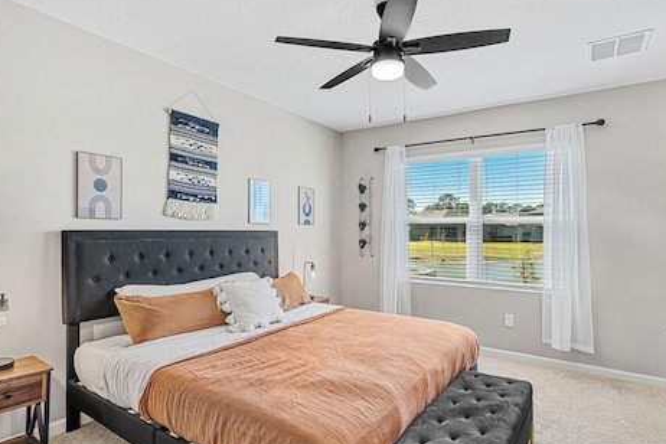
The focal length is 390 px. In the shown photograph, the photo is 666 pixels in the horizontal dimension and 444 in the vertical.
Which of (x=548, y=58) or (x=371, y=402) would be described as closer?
(x=371, y=402)

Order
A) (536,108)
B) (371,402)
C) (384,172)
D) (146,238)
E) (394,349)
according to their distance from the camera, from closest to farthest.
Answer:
(371,402), (394,349), (146,238), (536,108), (384,172)

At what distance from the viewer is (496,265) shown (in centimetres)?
436

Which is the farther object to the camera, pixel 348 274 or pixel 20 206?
pixel 348 274

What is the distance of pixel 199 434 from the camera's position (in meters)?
1.78

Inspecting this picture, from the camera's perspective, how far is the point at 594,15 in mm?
2528

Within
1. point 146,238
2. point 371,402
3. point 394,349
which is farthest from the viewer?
point 146,238

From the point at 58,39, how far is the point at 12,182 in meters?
1.01

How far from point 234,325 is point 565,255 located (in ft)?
10.3

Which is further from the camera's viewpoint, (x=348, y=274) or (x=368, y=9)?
(x=348, y=274)

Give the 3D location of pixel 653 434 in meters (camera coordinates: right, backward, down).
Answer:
(2.16, -2.57, 1.44)

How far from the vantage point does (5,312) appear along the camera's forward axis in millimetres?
2235

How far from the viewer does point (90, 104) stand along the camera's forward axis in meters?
2.86

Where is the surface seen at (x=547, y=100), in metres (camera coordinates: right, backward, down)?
(2.17, -4.03, -1.23)

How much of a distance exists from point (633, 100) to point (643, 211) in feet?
3.34

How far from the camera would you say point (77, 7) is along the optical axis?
2552mm

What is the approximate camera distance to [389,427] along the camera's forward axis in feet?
5.56

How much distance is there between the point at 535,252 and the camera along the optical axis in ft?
13.6

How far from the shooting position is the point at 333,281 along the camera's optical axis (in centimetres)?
534

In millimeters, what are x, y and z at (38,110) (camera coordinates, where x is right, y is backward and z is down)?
(-1902, -2589, -716)

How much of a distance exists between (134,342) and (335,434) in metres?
1.68

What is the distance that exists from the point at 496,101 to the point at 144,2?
332cm

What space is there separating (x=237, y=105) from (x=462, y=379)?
3.17 meters
